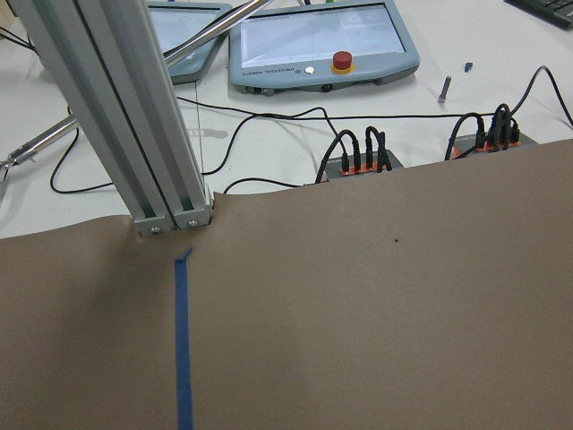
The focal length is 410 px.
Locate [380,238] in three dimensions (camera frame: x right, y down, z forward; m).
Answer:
(0.080, 0.022, 0.360)

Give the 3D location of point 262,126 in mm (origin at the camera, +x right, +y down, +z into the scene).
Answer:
(-37, -129, 615)

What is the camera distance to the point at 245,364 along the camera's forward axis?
0.987ft

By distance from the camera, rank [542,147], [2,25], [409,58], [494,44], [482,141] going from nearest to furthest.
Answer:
[542,147], [482,141], [409,58], [494,44], [2,25]

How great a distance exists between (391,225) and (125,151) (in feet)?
0.744

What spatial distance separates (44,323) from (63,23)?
0.228 meters

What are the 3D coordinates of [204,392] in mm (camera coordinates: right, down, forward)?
(-58, 125, 290)

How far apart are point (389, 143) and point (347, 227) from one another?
0.832 ft

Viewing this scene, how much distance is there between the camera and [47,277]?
35.3 cm

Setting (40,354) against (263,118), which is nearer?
(40,354)

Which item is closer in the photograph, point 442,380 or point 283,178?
point 442,380

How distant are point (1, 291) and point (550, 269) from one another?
1.490 ft

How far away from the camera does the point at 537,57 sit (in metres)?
0.682

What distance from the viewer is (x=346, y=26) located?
2.332ft

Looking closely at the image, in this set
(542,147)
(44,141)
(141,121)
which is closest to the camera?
(141,121)

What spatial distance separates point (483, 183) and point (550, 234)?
7.2 centimetres

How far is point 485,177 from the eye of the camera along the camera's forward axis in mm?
395

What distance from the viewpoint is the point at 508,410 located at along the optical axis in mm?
273

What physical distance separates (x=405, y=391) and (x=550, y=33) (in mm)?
727

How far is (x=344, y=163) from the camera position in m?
0.501

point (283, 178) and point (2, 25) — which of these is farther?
point (2, 25)

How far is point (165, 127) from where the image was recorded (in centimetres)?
28.5

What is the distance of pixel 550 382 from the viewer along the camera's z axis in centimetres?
28.3
